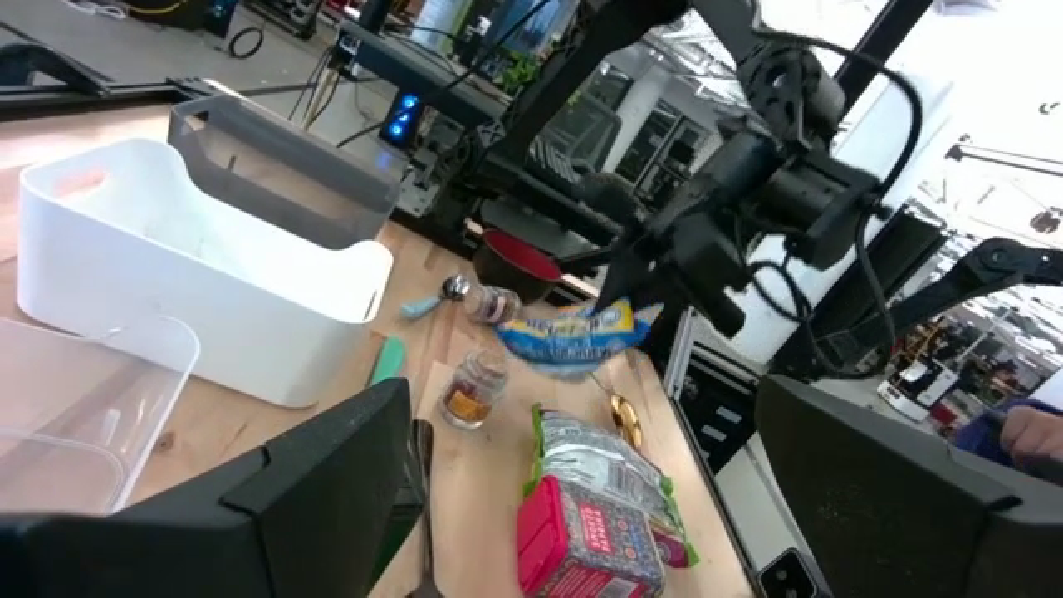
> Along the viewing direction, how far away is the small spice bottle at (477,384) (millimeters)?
422 mm
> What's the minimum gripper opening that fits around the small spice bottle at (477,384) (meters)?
0.038 m
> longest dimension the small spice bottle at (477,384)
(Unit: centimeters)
6.7 cm
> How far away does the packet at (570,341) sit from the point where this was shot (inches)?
18.1 in
